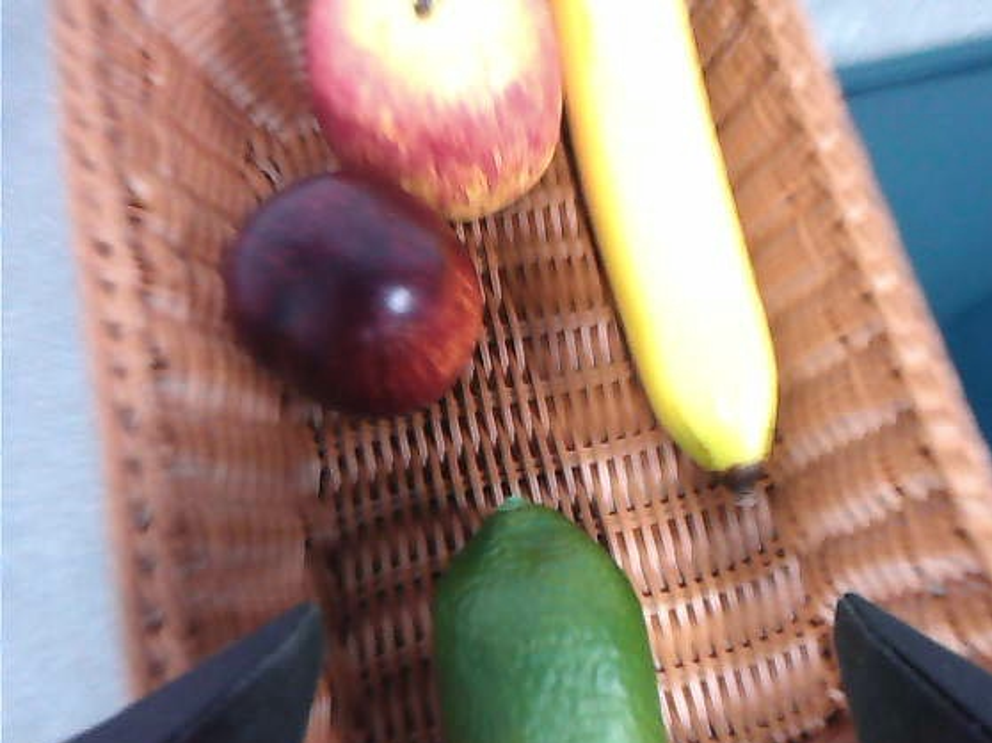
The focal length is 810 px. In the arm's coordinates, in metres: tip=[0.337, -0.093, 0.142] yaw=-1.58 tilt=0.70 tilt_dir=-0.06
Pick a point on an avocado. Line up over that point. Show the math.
Avocado: pixel (546, 687)
Going straight down, the gripper lands at: (575, 650)
Error right in the picture ≈ -0.007 m
Error up in the picture ≈ -0.007 m
Picture right, in the arm's axes = (cos(yaw), sin(yaw)) = (cos(-1.58), sin(-1.58)) = (-0.009, -1.000)
Picture up, in the arm's axes = (-sin(yaw), cos(yaw)) = (1.000, -0.009)
Move = error right × picture right + error up × picture up = -0.007 × (-0.009, -1.000) + (-0.007) × (1.000, -0.009) = (-0.007, 0.007) m
New position = tip + move = (0.337, -0.093) + (-0.007, 0.007) = (0.330, -0.086) m
Length of the move = √((-0.007)² + 0.007²) = 0.010 m
Lined up to begin with (within 0.02 m)? 0.010 < 0.02, so yes
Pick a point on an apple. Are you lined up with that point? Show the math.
Apple: pixel (434, 87)
Going straight down, the gripper lands at: (575, 650)
Error right in the picture ≈ -0.036 m
Error up in the picture ≈ 0.135 m
Picture right, in the arm's axes = (cos(yaw), sin(yaw)) = (cos(-1.58), sin(-1.58)) = (-0.009, -1.000)
Picture up, in the arm's axes = (-sin(yaw), cos(yaw)) = (1.000, -0.009)
Move = error right × picture right + error up × picture up = -0.036 × (-0.009, -1.000) + 0.135 × (1.000, -0.009) = (0.135, 0.035) m
New position = tip + move = (0.337, -0.093) + (0.135, 0.035) = (0.472, -0.058) m
Length of the move = √(0.135² + 0.035²) = 0.139 m
Lined up (within 0.02 m)? 0.139 ≥ 0.02, so no
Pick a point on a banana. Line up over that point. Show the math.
Banana: pixel (674, 230)
Going straight down, the gripper lands at: (575, 650)
Error right in the picture ≈ 0.027 m
Error up in the picture ≈ 0.112 m
Picture right, in the arm's axes = (cos(yaw), sin(yaw)) = (cos(-1.58), sin(-1.58)) = (-0.009, -1.000)
Picture up, in the arm's axes = (-sin(yaw), cos(yaw)) = (1.000, -0.009)
Move = error right × picture right + error up × picture up = 0.027 × (-0.009, -1.000) + 0.112 × (1.000, -0.009) = (0.112, -0.028) m
New position = tip + move = (0.337, -0.093) + (0.112, -0.028) = (0.449, -0.121) m
Length of the move = √(0.112² + (-0.028)²) = 0.115 m
Lined up to begin with (within 0.02 m)? 0.115 ≥ 0.02, so no
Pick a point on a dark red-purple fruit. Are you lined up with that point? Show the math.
Dark red-purple fruit: pixel (356, 290)
Going straight down, the gripper lands at: (575, 650)
Error right in the picture ≈ -0.053 m
Error up in the picture ≈ 0.082 m
Picture right, in the arm's axes = (cos(yaw), sin(yaw)) = (cos(-1.58), sin(-1.58)) = (-0.009, -1.000)
Picture up, in the arm's axes = (-sin(yaw), cos(yaw)) = (1.000, -0.009)
Move = error right × picture right + error up × picture up = -0.053 × (-0.009, -1.000) + 0.082 × (1.000, -0.009) = (0.082, 0.052) m
New position = tip + move = (0.337, -0.093) + (0.082, 0.052) = (0.419, -0.041) m
Length of the move = √(0.082² + 0.052²) = 0.097 m
Lined up (within 0.02 m)? 0.097 ≥ 0.02, so no
